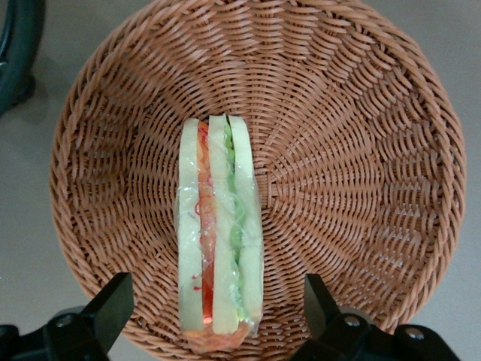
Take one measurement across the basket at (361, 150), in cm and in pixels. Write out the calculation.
True size ≈ 29.2 cm
Edges: (49, 180), (464, 180)
Size in pixels = 464 − 49 = 415 px
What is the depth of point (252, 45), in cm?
22.5
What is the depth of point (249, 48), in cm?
22.8
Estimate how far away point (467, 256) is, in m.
0.260
